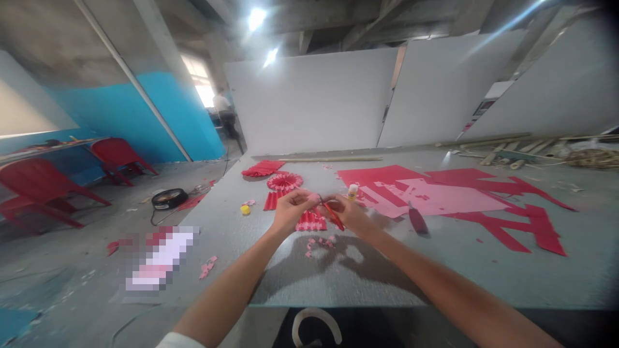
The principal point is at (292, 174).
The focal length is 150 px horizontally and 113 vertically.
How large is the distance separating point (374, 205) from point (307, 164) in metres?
0.420

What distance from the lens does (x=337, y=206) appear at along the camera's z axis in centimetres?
36.0

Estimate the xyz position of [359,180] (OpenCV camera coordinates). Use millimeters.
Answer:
(278, 34, 639)

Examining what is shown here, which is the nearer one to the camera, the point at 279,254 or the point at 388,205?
the point at 279,254

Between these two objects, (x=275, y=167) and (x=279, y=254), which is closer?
(x=279, y=254)

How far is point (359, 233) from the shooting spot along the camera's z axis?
290 mm

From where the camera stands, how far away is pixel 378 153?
3.024 feet

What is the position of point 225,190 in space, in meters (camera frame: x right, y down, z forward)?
(-0.288, 0.094, 0.662)

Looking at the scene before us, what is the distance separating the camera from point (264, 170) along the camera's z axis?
2.537 ft

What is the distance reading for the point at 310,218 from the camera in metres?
0.450

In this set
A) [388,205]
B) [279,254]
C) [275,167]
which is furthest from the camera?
[275,167]

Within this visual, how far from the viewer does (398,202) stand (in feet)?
1.611

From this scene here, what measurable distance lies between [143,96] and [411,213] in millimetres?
3977

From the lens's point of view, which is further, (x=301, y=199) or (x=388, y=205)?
(x=388, y=205)

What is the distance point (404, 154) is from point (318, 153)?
489 mm

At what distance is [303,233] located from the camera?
0.404 metres

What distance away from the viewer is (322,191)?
584 mm

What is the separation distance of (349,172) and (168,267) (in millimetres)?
743

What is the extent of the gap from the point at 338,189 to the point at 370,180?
0.159 metres

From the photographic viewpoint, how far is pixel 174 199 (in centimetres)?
198.5

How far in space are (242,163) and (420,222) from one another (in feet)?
2.821

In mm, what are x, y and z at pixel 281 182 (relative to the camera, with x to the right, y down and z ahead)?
(-47, 48, 646)

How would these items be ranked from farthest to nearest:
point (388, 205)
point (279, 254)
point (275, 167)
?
point (275, 167) > point (388, 205) > point (279, 254)
